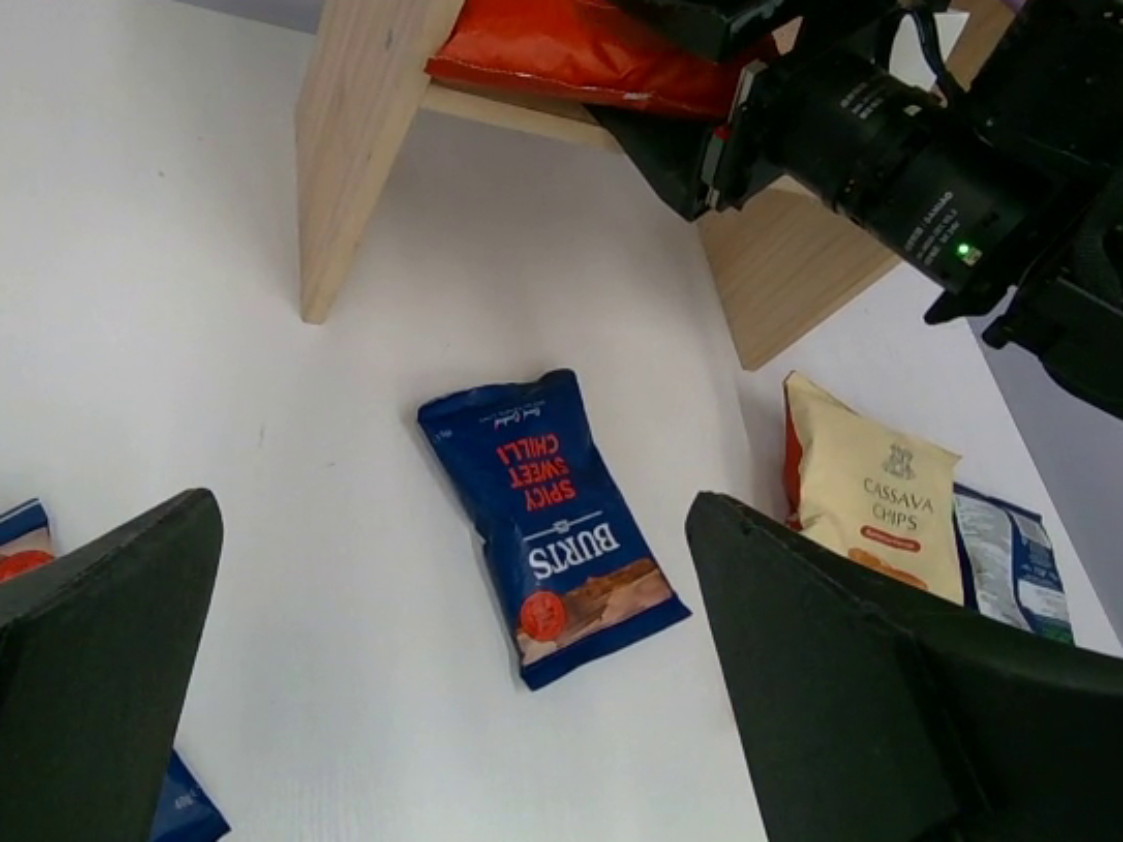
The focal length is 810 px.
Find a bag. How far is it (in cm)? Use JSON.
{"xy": [584, 590], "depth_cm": 50.9}
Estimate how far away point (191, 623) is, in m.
0.13
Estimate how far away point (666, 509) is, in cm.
59.7
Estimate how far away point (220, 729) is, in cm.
41.6
